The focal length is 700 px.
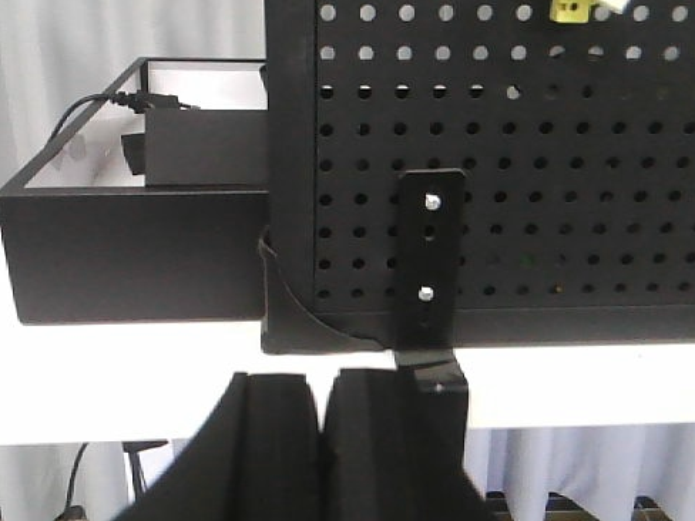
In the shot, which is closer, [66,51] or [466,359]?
[466,359]

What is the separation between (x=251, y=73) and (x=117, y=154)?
18.2 cm

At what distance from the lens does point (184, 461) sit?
0.279 ft

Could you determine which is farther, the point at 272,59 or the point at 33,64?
the point at 33,64

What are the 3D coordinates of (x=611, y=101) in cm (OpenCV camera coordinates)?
(11.2, -6.8, 30.4)

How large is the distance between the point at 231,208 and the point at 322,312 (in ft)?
0.220

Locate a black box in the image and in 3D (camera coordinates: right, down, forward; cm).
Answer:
(140, 249), at (-10.2, -0.5, 34.4)

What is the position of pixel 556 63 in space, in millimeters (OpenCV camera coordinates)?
(87, -82, 295)

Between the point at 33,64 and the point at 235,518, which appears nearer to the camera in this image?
the point at 235,518

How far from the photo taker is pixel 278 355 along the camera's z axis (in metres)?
0.342

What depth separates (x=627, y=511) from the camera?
1.348 metres

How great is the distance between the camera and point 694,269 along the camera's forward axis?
0.344 m

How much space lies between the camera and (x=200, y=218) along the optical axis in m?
0.340

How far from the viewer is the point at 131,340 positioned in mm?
351

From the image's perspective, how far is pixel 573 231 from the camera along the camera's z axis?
329 millimetres

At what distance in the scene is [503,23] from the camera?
0.938 feet

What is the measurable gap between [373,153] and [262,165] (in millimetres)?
69

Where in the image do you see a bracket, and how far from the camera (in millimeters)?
(430, 264), 325 millimeters

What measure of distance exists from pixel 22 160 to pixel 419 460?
108.4cm

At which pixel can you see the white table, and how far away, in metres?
[83, 372], 0.331 metres
